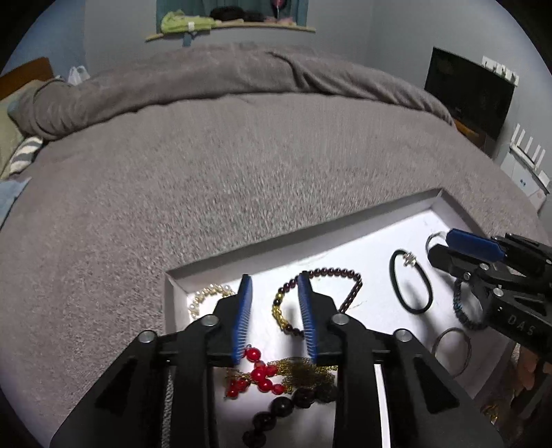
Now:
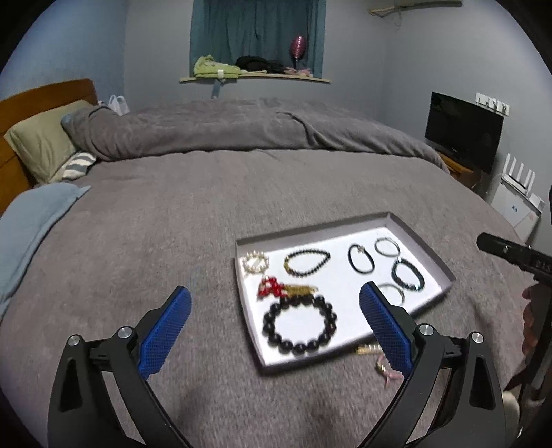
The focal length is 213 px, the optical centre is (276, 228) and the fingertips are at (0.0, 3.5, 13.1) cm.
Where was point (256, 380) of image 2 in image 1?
out of view
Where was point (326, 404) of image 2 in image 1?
out of view
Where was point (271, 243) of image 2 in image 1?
[245, 263]
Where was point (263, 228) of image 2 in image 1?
[229, 223]
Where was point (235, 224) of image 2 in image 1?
[181, 217]
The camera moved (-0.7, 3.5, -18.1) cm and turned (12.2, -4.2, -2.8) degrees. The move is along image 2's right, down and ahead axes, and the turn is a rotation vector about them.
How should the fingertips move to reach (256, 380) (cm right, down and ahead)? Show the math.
Match in image 1: out of view, so can't triangulate
Depth ≈ 17.1 cm
Right of the camera ≈ -2.0 cm
Down from the camera ≈ 15.2 cm
From the fingertips = (right, down, depth) − fingertips = (-2.0, 15.2, 17.1) − (0.0, 3.5, 13.1) = (-2.0, 11.7, 4.0) cm
Between the fingers? no
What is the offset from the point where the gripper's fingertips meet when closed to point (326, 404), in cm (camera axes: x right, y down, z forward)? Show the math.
Match in image 1: out of view, so can't triangulate
Depth ≈ 14.7 cm
Right of the camera ≈ 4.8 cm
Down from the camera ≈ 16.8 cm
From the fingertips = (right, down, depth) − fingertips = (4.8, 16.8, 14.7) − (0.0, 3.5, 13.1) = (4.8, 13.3, 1.6) cm
Between the fingers? no
